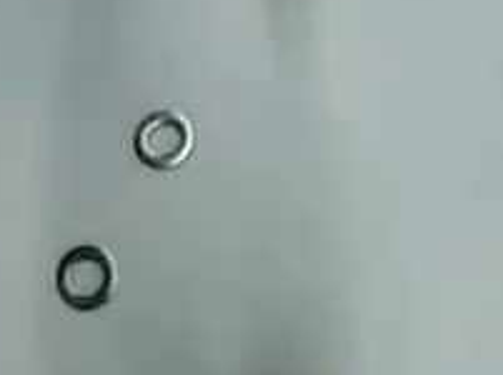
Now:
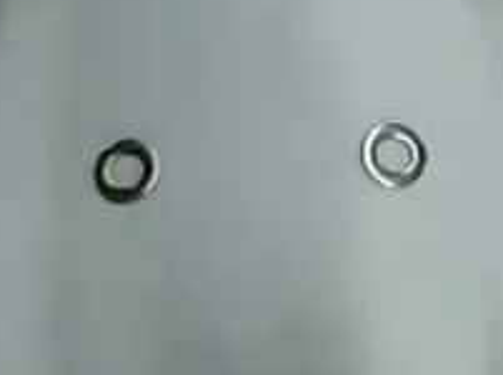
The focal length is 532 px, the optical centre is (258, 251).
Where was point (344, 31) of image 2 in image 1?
[135, 34]
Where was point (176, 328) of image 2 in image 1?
out of view
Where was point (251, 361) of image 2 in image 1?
[37, 327]
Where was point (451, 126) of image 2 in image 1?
[228, 111]
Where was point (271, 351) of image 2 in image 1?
[53, 318]
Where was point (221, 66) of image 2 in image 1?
[29, 77]
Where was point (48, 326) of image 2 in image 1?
out of view
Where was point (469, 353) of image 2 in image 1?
[236, 319]
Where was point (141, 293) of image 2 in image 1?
out of view
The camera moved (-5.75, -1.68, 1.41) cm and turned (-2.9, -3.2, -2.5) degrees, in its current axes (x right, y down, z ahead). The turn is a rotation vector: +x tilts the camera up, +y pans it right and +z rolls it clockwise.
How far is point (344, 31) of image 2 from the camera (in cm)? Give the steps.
Match in image 1: (135, 34)
Lens distortion: too large to triangulate
Estimated depth ≈ 15.7 cm
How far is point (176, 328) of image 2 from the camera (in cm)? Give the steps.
Match in image 1: out of view, so can't triangulate
Estimated depth ≈ 14.3 cm
